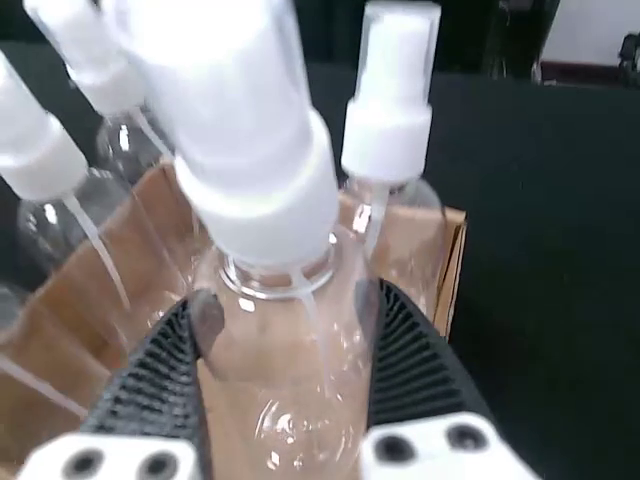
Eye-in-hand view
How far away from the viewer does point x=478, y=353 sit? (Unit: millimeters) 203 mm
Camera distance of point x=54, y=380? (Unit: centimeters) 16.4 cm
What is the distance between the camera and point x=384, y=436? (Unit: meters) 0.079 m
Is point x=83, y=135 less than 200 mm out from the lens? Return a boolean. false
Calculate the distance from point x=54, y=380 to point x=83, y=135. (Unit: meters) 0.220 m
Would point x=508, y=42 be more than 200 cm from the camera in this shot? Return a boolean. false
